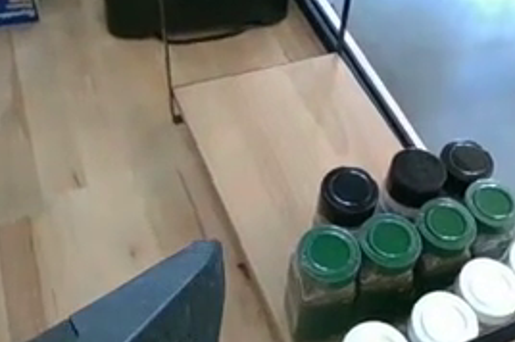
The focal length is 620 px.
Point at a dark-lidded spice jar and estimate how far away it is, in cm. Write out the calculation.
Location: (389, 237)
Edges: (362, 266), (412, 268)
Size in pixels = √((412 − 362)² + (268 − 266)²) = 50 px
Physical size ≈ 3.4 cm
Depth = focal length × physical size ÷ size in pixels = 620 × 3.4 ÷ 50 = 42.2 cm
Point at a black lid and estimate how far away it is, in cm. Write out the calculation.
Location: (414, 173)
Edges: (388, 169), (441, 186)
Size in pixels = √((441 − 388)² + (186 − 169)²) = 56 px
Physical size ≈ 4.2 cm
Depth = focal length × physical size ÷ size in pixels = 620 × 4.2 ÷ 56 = 46.5 cm
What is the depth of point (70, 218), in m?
0.589
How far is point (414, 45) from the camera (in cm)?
214.1
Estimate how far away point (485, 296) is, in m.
0.419
